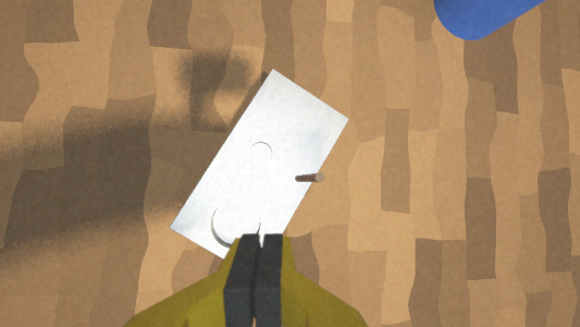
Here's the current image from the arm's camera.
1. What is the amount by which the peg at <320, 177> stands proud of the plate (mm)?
approximately 59 millimeters
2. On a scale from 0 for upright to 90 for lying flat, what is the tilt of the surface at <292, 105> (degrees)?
approximately 90°
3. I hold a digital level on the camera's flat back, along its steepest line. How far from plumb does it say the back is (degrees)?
approximately 81°
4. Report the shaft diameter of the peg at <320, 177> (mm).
approximately 5 millimeters
